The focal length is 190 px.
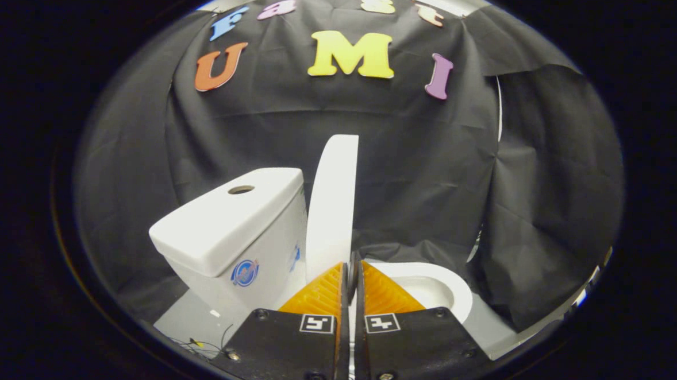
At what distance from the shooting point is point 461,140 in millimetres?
823

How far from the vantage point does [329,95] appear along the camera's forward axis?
0.773 meters

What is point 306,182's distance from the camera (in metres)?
0.997

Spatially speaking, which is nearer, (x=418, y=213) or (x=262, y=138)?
(x=262, y=138)

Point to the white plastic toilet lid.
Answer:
[332, 206]

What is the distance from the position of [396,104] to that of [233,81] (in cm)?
89.1

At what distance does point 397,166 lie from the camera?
3.211ft

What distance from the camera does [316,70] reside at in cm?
69.4

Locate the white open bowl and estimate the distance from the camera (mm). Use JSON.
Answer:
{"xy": [434, 289], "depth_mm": 450}

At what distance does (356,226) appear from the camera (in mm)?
1127

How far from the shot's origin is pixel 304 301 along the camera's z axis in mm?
89

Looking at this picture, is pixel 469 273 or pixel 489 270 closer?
pixel 489 270

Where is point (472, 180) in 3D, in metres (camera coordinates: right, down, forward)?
(0.777, -0.066, 0.871)

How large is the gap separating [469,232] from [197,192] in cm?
172.4

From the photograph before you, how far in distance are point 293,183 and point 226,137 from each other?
739mm

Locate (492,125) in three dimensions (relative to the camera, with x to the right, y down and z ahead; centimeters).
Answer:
(82.8, -41.1, 68.2)

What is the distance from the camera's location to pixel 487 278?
2.246 ft

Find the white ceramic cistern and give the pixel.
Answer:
(232,223)

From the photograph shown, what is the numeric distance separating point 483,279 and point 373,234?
844mm
